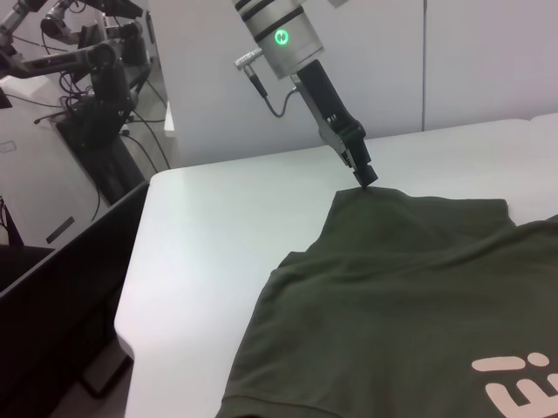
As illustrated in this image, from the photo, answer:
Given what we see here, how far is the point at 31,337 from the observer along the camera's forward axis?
61.2 centimetres

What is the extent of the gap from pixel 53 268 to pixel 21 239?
4.004ft

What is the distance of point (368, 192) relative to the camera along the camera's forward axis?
25.88 inches

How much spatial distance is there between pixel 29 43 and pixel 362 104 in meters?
1.384

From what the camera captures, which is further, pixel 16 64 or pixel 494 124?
pixel 16 64

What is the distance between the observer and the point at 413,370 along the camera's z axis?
374 millimetres

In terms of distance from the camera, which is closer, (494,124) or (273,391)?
(273,391)

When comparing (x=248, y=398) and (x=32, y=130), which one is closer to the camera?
(x=248, y=398)

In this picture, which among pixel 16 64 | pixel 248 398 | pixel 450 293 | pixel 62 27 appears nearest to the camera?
pixel 248 398

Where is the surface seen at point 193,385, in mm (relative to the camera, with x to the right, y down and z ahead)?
(-69, 132, 402)

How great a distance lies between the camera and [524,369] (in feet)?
1.195

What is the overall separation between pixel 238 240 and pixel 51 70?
124.1 centimetres

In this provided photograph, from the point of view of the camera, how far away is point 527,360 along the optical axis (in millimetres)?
372

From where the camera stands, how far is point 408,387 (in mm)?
361

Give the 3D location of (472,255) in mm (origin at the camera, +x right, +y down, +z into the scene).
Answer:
(175, 41, 493)

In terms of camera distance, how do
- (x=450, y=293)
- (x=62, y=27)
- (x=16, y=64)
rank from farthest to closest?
1. (x=62, y=27)
2. (x=16, y=64)
3. (x=450, y=293)

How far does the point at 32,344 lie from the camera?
2.025ft

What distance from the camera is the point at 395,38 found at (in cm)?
80.5

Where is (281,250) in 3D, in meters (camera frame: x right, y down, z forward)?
(-0.003, 0.042, 0.565)

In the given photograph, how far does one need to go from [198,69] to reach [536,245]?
53.5cm

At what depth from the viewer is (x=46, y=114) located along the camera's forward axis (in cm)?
175.2

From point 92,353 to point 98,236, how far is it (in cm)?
17.1

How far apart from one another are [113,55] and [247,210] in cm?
107.1
